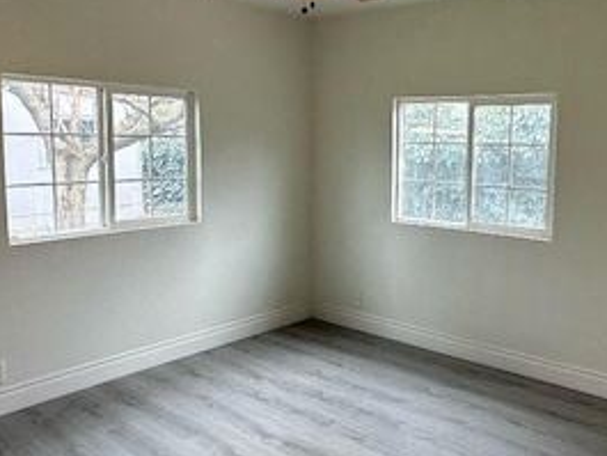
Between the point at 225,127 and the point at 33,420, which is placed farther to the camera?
the point at 225,127

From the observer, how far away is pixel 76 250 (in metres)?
3.72

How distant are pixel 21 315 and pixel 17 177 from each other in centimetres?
74

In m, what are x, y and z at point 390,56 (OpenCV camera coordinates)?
(0.63, -1.23, 4.36)

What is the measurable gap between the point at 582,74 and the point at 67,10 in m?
2.92

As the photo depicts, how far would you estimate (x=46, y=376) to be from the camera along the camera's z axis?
3.67m

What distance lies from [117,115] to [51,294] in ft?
3.63

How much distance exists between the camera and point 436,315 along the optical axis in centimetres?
437

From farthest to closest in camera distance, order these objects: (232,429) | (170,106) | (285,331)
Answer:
(285,331), (170,106), (232,429)

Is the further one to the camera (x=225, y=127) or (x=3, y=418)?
(x=225, y=127)

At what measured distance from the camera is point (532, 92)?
3.69 metres

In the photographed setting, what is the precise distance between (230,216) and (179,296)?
658 millimetres

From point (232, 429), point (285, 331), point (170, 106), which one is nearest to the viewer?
point (232, 429)

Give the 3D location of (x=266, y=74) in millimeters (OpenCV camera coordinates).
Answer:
(-250, -1130, 4557)

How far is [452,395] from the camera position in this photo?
3647mm

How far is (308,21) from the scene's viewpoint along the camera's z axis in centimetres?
475

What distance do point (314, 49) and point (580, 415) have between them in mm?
3187

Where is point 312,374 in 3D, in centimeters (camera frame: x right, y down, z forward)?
(8, 92, 400)

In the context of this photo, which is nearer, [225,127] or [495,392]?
[495,392]

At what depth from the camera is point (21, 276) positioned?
351cm

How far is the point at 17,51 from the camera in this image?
3.35 metres

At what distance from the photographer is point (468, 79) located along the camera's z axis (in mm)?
3972

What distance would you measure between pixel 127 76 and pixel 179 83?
367 millimetres
